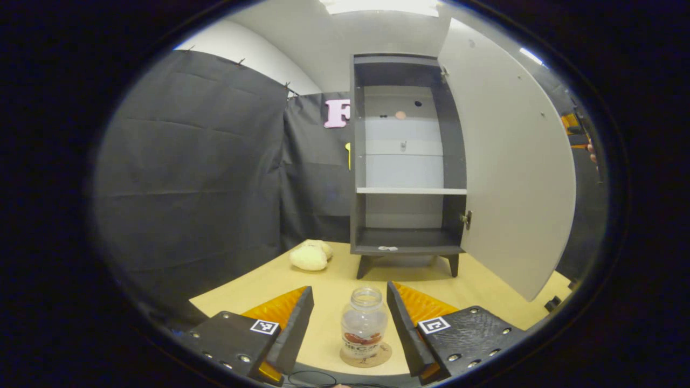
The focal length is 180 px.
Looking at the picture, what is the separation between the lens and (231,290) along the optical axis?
0.366 metres

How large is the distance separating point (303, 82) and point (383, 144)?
2.484 metres

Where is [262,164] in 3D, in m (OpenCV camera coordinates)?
(-0.568, -0.247, 1.088)

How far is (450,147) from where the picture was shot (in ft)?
1.856

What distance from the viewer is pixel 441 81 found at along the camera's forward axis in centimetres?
48.1

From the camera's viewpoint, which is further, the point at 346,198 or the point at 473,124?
the point at 346,198

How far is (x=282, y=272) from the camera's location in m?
0.549

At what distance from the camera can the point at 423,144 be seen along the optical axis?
71.1 cm

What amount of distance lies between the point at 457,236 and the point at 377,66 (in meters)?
0.820

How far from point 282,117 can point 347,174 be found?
2.791ft

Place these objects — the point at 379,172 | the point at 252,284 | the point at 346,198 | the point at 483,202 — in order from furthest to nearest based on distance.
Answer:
the point at 346,198 → the point at 379,172 → the point at 252,284 → the point at 483,202

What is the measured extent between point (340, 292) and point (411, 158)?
674 millimetres

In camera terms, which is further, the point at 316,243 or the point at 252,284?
the point at 316,243

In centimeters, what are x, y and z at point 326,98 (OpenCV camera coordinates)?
(-15.6, -101.5, 136.1)

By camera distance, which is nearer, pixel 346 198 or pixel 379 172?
pixel 379 172

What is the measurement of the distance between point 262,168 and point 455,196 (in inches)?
44.57

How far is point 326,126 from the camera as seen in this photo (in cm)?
131.6

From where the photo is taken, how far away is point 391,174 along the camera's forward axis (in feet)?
2.471

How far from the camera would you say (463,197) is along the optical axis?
0.447 metres

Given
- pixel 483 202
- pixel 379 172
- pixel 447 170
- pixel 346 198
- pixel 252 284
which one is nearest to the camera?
pixel 483 202

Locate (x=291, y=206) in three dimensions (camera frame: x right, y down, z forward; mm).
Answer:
(-377, 94, 1208)

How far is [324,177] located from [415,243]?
32.48 inches

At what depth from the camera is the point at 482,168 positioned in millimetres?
333
